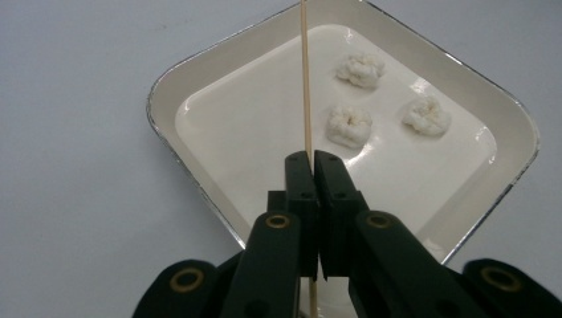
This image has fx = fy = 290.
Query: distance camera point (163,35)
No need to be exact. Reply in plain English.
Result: Estimated at 7 in.
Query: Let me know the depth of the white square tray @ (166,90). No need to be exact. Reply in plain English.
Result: Depth: 6 in.
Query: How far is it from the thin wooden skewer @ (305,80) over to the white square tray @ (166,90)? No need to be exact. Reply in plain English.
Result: I get 3 in.
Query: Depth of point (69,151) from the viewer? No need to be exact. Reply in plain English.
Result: Around 6 in.
